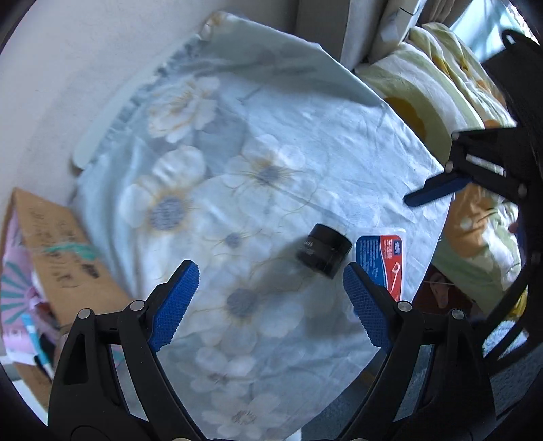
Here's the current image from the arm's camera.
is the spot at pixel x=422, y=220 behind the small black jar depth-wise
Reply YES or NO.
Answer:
YES
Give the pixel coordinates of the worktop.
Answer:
x=339, y=163
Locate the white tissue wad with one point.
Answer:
Not in the image
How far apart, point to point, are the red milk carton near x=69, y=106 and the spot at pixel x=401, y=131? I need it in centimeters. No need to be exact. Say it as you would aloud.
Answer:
Red milk carton not visible
